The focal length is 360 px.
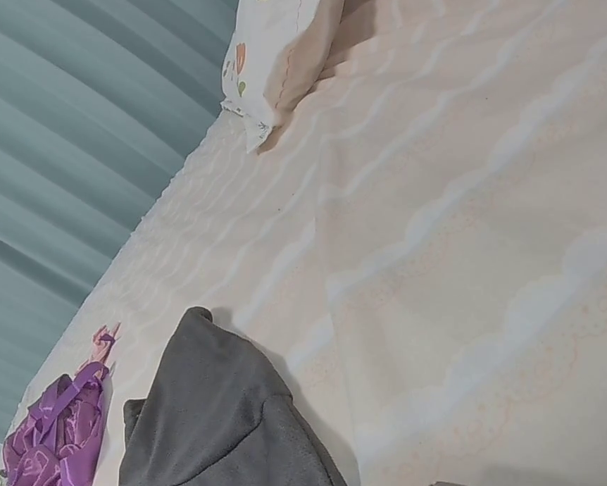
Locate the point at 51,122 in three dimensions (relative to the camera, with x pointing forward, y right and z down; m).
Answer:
(1.267, -0.995, -0.532)

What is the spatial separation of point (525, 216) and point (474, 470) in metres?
0.10

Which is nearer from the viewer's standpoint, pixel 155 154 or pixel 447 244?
pixel 447 244

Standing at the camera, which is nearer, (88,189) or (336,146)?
(336,146)

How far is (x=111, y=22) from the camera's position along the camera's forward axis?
3.921 feet

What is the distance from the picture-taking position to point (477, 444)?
4.06 inches

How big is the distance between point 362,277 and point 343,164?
12.2cm

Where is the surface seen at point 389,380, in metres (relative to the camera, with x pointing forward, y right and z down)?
(0.143, 0.036, 0.055)

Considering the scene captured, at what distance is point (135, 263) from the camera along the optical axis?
765mm

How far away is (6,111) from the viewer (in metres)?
1.18

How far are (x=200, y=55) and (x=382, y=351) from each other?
1.50 meters

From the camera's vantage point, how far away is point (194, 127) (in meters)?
1.46

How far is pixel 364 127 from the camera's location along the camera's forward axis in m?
0.30

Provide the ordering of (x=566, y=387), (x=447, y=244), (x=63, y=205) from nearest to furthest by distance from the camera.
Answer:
1. (x=566, y=387)
2. (x=447, y=244)
3. (x=63, y=205)

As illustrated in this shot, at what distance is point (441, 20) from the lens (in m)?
0.33

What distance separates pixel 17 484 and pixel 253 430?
1.360 ft

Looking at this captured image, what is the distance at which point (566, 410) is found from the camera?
9.1cm

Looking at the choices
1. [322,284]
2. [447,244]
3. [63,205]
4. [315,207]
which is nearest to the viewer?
[447,244]

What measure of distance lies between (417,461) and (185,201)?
683 mm

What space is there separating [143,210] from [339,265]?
1518mm

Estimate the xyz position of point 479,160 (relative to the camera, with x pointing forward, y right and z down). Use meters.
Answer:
(0.186, 0.092, -0.045)

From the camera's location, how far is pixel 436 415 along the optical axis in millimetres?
119

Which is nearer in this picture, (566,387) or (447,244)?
(566,387)
